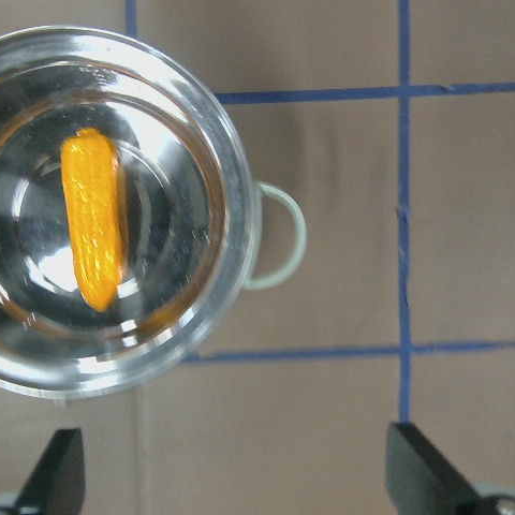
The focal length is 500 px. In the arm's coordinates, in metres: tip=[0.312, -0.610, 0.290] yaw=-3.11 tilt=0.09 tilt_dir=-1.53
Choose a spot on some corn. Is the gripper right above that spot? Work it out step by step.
Corn: at (88, 152)
Where the gripper would land: (209, 320)
Gap right in the picture ≈ -0.089 m
Gap up in the picture ≈ 0.136 m
Picture right, in the arm's axes = (cos(yaw), sin(yaw)) = (cos(-3.11), sin(-3.11)) = (-1.000, -0.032)
Picture up, in the arm's axes = (-sin(yaw), cos(yaw)) = (0.032, -1.000)
Move = gap right * picture right + gap up * picture up = -0.089 * (-1.000, -0.032) + 0.136 * (0.032, -1.000) = (0.093, -0.133) m
Target = tip + move = (0.312, -0.610) + (0.093, -0.133) = (0.405, -0.743) m
Distance to move = sqrt(0.093^2 + (-0.133)^2) = 0.162 m
Lined up (within 0.02 m)? 0.162 >= 0.02, so no
